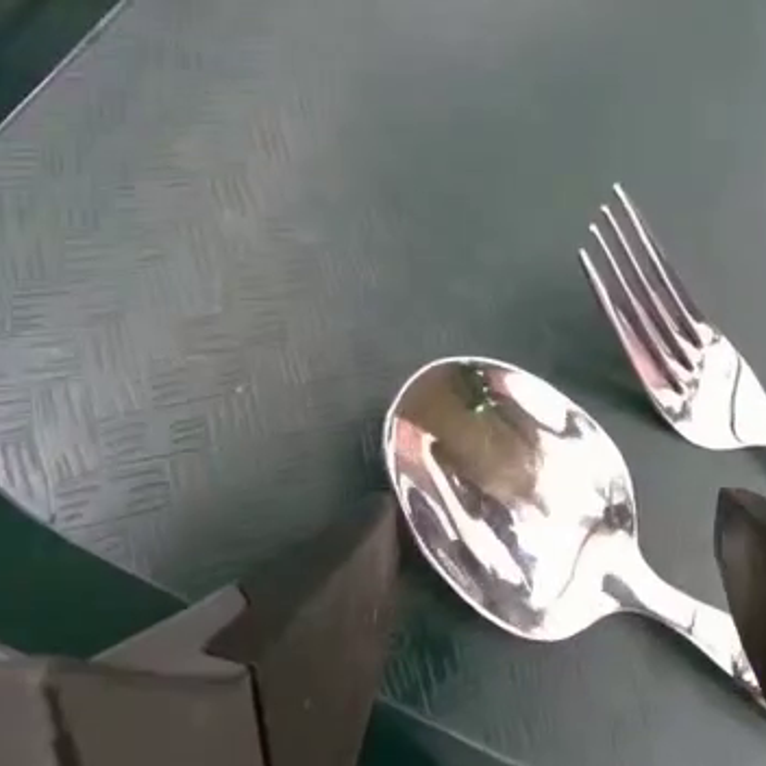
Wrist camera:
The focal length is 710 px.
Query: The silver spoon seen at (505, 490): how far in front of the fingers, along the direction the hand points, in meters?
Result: I'd say 0.013 meters.
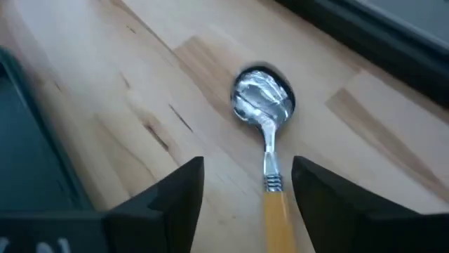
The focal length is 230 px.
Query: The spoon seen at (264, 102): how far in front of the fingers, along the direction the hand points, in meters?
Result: I'd say 0.060 meters.
